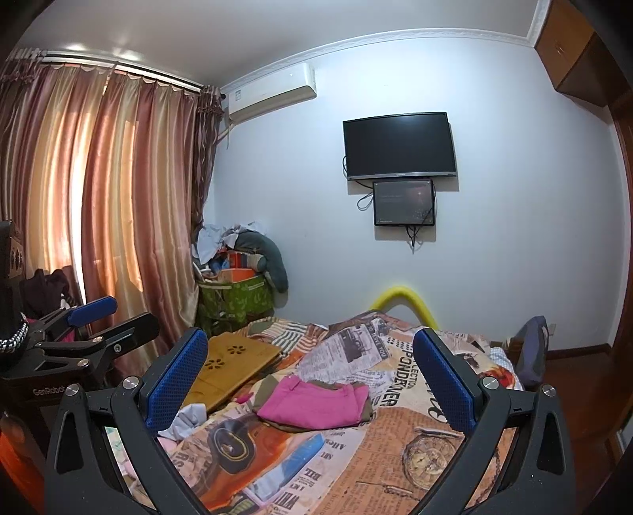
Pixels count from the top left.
**I need to know which is nearer the camera, point <436, 141> or point <297, 98>.
1: point <436, 141>
2: point <297, 98>**
1: point <436, 141>

**Find the difference in distance from the camera, point <195, 186> versus the wooden lap tray seen at <234, 365>.
1: 4 feet
2: 2 feet**
1: 4 feet

**Say the depth of point <183, 262>.
1: 6 feet
2: 3 feet**
1: 6 feet

**Compute the depth of point <497, 272> in camera coordinates.
1: 2 feet
2: 4 feet**
2: 4 feet

